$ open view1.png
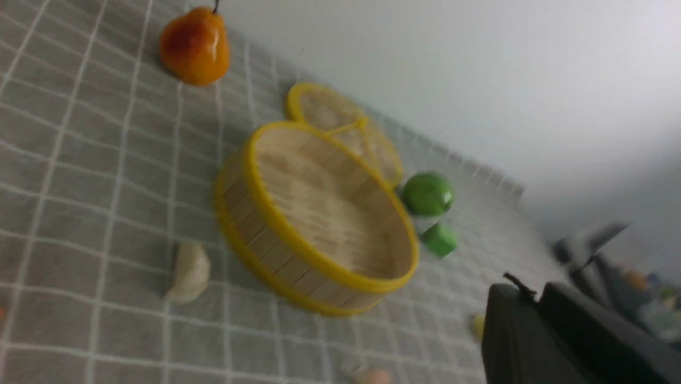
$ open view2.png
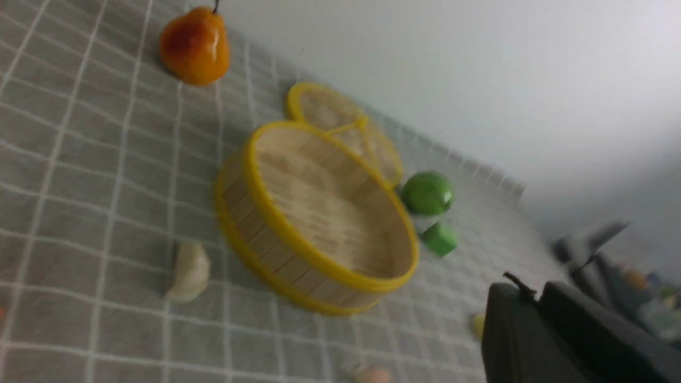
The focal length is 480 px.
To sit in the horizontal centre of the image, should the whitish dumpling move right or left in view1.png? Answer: right
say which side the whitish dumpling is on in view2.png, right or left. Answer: left
